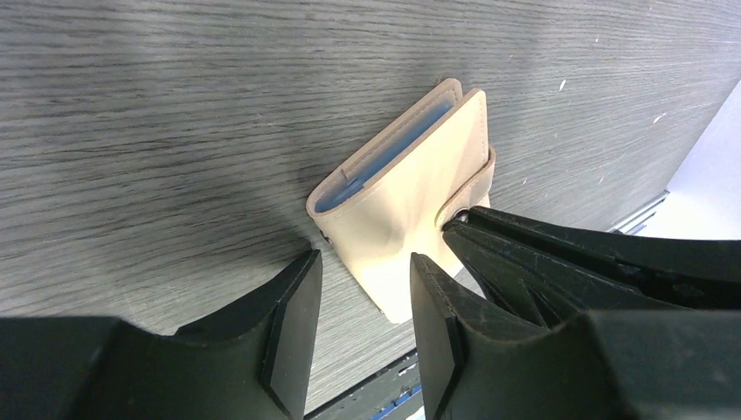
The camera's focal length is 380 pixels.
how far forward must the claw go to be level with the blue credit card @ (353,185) 1.3cm
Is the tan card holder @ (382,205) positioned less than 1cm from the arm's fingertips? nope
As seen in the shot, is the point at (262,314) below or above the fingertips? below
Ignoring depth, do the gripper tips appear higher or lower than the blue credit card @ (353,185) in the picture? lower
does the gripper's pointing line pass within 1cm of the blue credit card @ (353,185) nope
